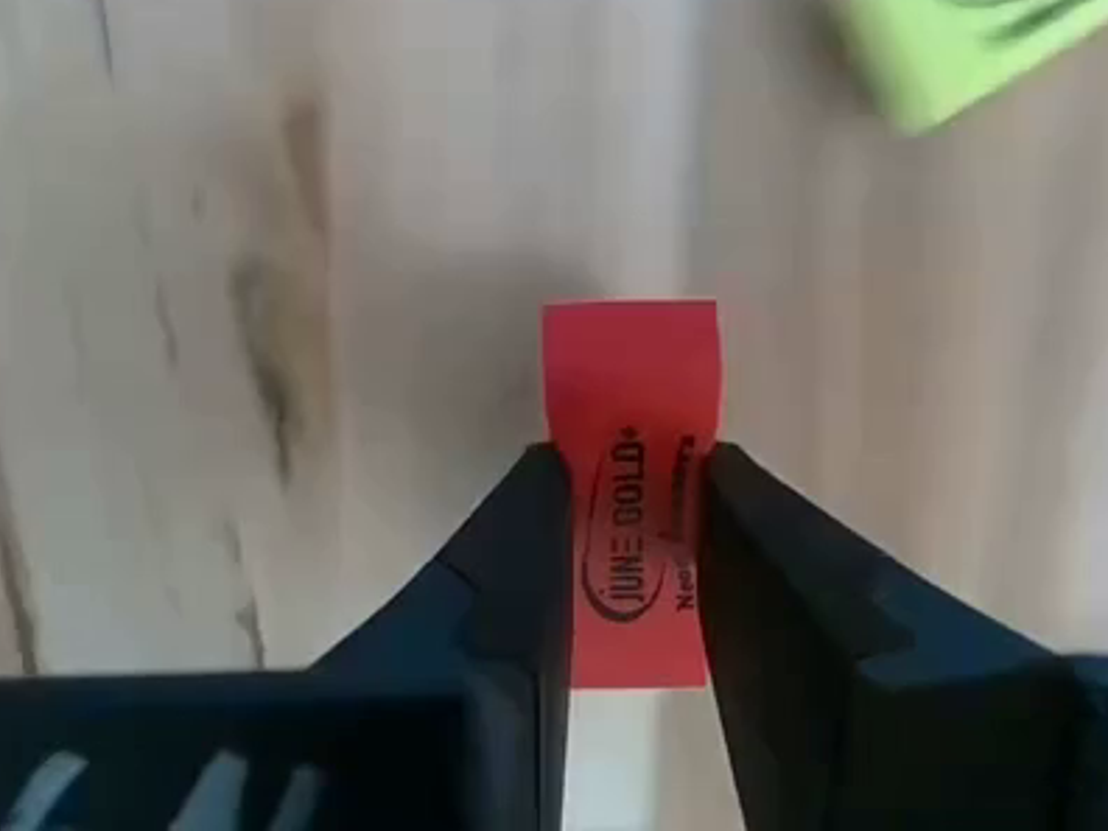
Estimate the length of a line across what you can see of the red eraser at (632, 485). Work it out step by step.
Actual size ≈ 4.6 cm
Edges: (632, 300), (632, 689)
Size in pixels = 689 − 300 = 389 px
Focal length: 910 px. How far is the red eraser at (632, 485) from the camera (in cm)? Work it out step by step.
Distance = focal length × actual size / size in pixels = 910 × 4.6 / 389 = 10.8 cm
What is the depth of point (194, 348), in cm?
11.9
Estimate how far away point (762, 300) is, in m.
0.116
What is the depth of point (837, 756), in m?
0.063
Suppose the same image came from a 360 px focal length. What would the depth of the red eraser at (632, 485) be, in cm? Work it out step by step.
Distance = focal length × actual size / size in pixels = 360 × 4.6 / 389 = 4.3 cm
